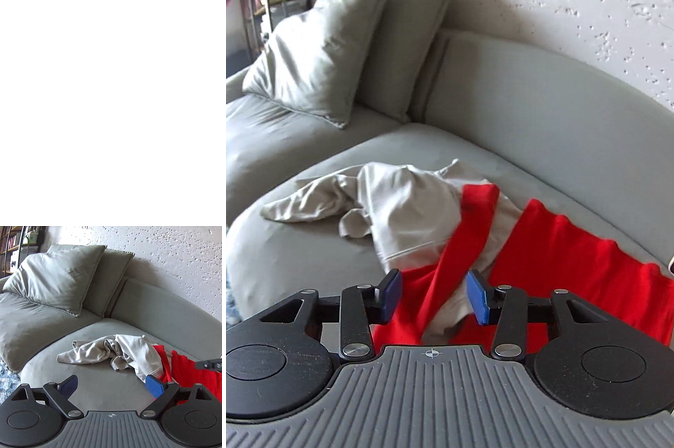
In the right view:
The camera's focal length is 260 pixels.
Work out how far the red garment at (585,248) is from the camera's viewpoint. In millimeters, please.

413 mm

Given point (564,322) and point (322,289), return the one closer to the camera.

Point (564,322)

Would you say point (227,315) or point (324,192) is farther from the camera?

Point (227,315)

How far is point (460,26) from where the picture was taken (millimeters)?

632 mm

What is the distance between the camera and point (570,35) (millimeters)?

456 mm

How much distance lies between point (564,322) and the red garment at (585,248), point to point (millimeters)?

401 mm

